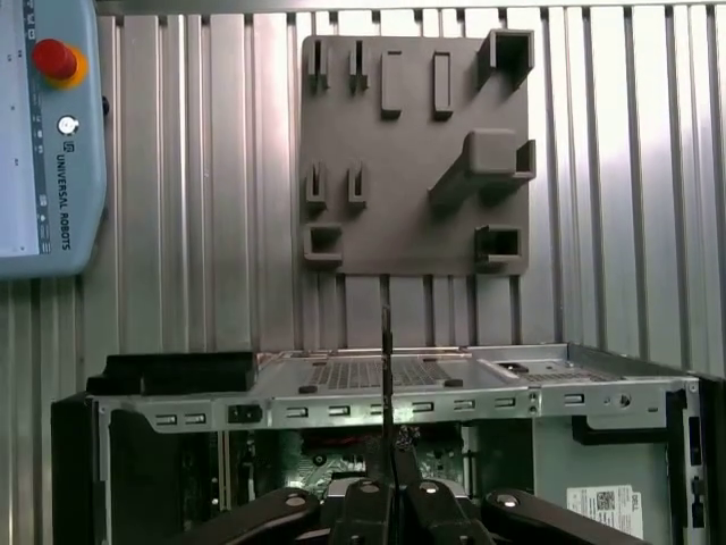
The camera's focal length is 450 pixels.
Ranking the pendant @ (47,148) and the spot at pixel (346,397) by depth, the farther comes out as the pendant @ (47,148).
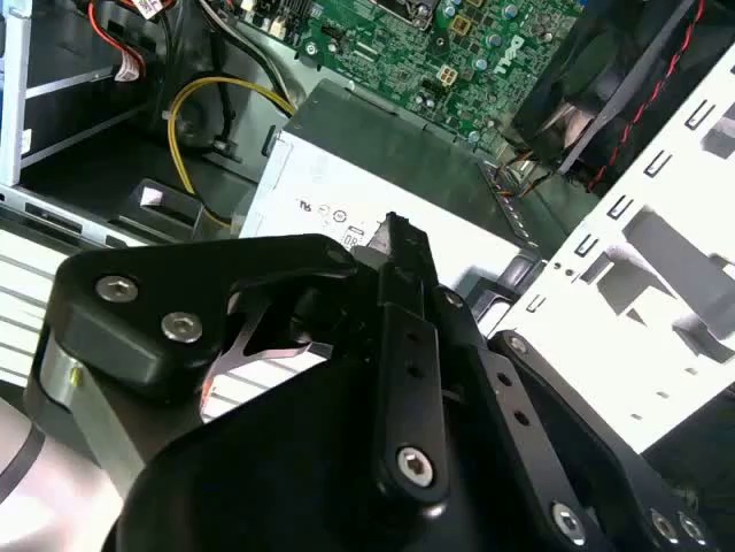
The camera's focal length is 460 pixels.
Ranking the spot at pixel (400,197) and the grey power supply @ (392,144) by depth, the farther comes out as the grey power supply @ (392,144).
